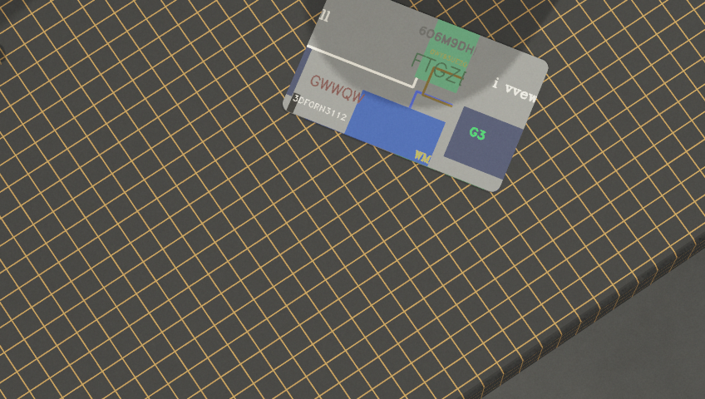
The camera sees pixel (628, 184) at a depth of 99.4 centimetres.
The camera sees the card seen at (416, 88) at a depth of 100.2 centimetres.
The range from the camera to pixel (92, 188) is 99.4 centimetres.
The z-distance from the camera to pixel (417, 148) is 99.6 centimetres.
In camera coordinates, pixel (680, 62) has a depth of 100.5 centimetres.
